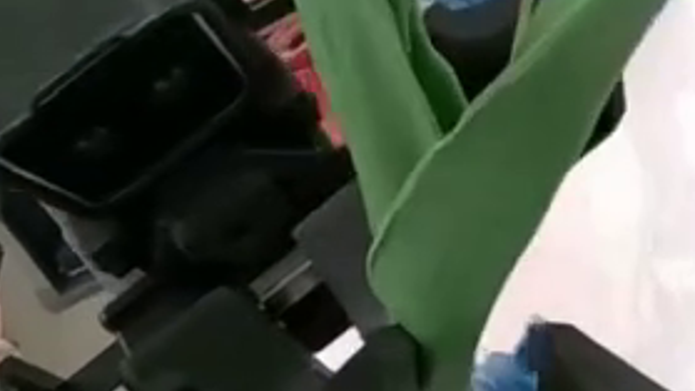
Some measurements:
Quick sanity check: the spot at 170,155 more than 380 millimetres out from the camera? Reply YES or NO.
NO

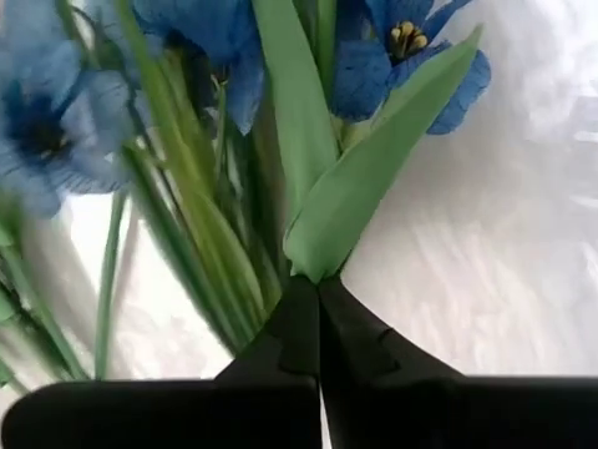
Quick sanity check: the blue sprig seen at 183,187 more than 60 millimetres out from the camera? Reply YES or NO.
YES

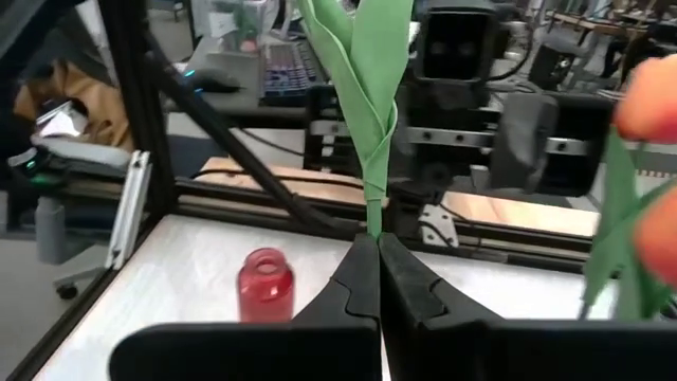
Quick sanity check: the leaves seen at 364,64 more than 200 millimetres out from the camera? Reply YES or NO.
NO

